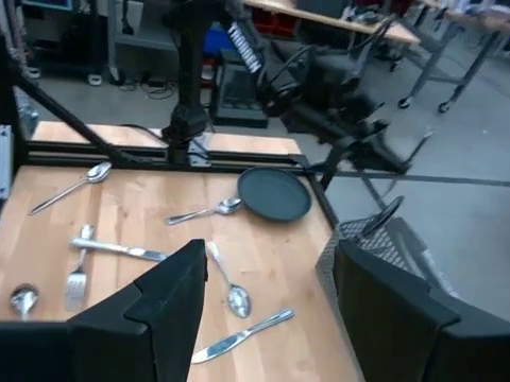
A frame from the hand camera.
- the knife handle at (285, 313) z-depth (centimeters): 64
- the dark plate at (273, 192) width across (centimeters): 18
